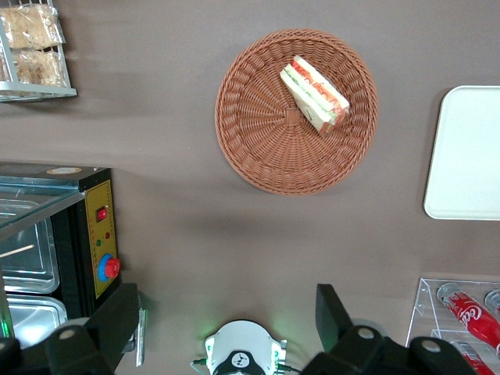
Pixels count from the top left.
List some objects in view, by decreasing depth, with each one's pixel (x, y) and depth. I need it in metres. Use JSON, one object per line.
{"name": "clear plastic bin", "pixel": [430, 318], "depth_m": 0.704}
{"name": "silver metal tray", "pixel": [33, 318], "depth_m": 0.616}
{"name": "white rectangular tray", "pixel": [464, 181], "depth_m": 0.613}
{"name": "silver metal tray", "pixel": [35, 269], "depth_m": 0.607}
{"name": "round wicker basket", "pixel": [262, 132], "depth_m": 0.597}
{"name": "black toaster oven", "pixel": [59, 262], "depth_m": 0.567}
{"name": "red coca-cola bottle", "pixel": [479, 322], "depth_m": 0.559}
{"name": "packaged bread", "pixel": [35, 67], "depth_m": 0.557}
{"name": "packaged bread", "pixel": [37, 26], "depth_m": 0.542}
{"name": "wrapped sandwich", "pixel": [316, 98], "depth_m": 0.489}
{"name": "gray wire rack", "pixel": [12, 90], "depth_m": 0.449}

